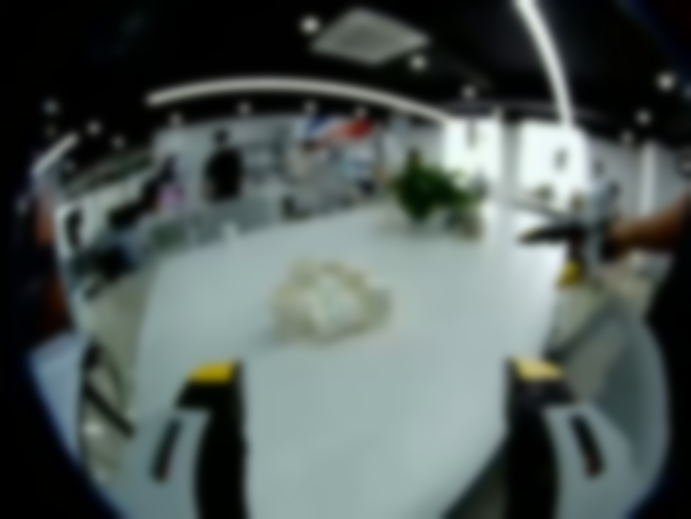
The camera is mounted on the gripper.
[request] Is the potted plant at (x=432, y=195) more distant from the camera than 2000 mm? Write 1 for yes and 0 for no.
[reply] 0
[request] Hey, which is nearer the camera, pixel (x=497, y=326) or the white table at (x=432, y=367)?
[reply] the white table at (x=432, y=367)
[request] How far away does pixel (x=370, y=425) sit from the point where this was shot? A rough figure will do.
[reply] 234 mm
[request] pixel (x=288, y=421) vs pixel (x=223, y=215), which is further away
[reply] pixel (x=223, y=215)
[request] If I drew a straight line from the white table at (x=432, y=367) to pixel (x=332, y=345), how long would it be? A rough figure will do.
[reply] 169 mm
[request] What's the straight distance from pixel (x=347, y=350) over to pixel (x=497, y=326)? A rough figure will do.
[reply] 289 mm
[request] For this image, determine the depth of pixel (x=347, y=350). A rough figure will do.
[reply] 360 mm
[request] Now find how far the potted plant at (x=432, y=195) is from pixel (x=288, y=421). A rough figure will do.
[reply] 820 mm
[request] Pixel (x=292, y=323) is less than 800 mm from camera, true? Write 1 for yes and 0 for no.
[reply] 1
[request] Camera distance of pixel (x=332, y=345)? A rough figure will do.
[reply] 370 mm
